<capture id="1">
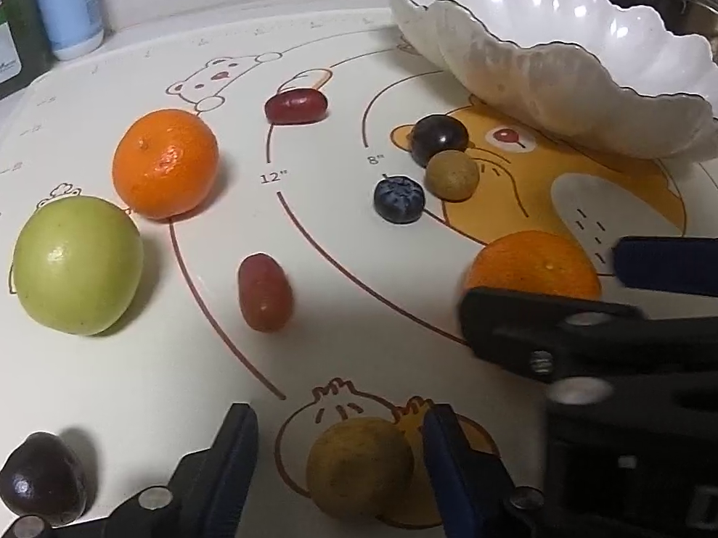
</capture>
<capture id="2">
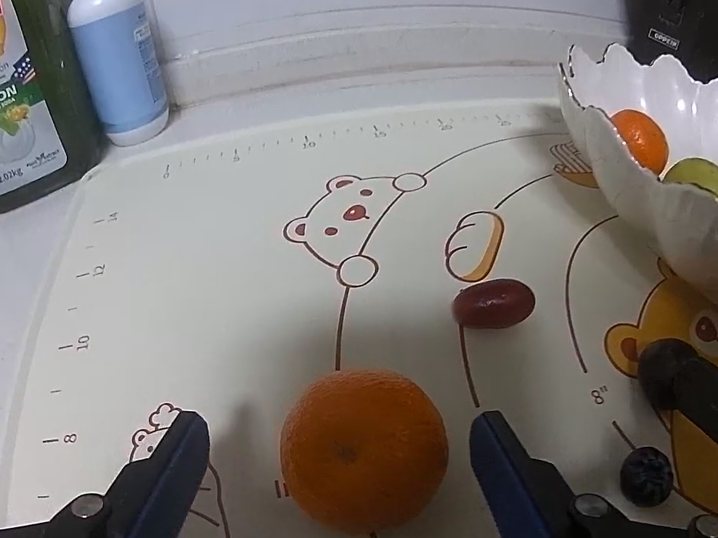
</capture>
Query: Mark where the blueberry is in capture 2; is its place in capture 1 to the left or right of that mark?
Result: left
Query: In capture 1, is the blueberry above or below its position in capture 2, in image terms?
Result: above
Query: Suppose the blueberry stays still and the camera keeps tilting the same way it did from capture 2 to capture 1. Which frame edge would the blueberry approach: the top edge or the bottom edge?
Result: the top edge
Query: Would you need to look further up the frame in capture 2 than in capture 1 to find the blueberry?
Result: no
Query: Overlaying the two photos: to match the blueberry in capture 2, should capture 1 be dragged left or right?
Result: right
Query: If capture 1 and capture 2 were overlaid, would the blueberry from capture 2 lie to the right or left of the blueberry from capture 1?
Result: right
